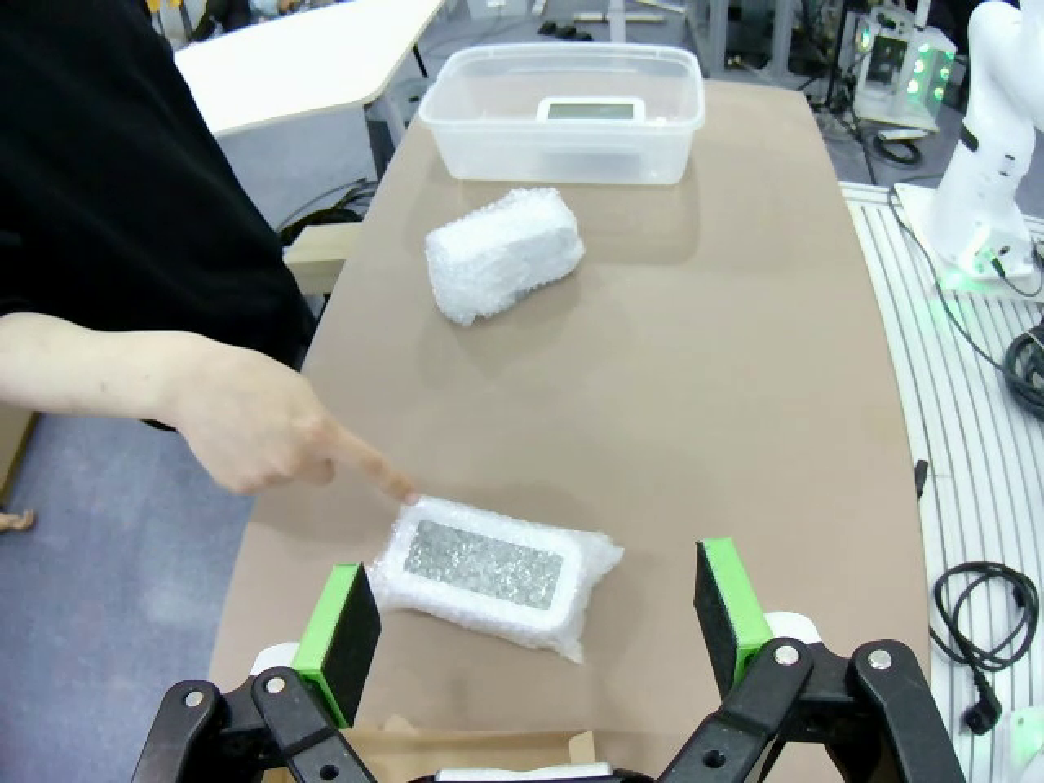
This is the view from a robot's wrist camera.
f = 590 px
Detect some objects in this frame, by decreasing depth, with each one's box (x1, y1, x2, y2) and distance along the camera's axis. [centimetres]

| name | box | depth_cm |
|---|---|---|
| black power cable | [873, 135, 923, 168] | 198.1 |
| white table | [175, 0, 442, 144] | 99.8 |
| white rectangular device | [537, 96, 646, 122] | 74.0 |
| clear plastic bin | [419, 42, 705, 184] | 73.5 |
| black power cable | [887, 186, 1044, 419] | 62.3 |
| white table | [842, 183, 1044, 783] | 55.5 |
| bubble wrapped package | [426, 188, 584, 326] | 53.6 |
| white rectangular device | [385, 504, 581, 635] | 39.7 |
| bubble wrapped package | [370, 498, 623, 662] | 39.4 |
| cardboard box | [263, 719, 597, 783] | 38.8 |

